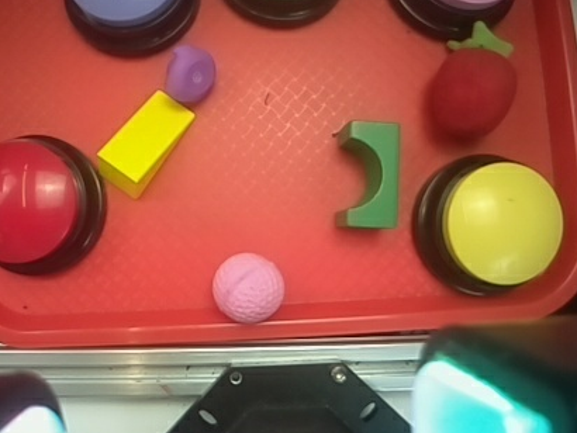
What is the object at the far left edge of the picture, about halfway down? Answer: It is a round red push button with a black base.
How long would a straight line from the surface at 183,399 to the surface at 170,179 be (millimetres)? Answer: About 142 mm.
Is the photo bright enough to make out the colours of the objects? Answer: Yes, it's well lit.
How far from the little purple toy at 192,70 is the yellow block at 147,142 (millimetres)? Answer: About 52 mm.
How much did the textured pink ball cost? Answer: Can't tell from the photo.
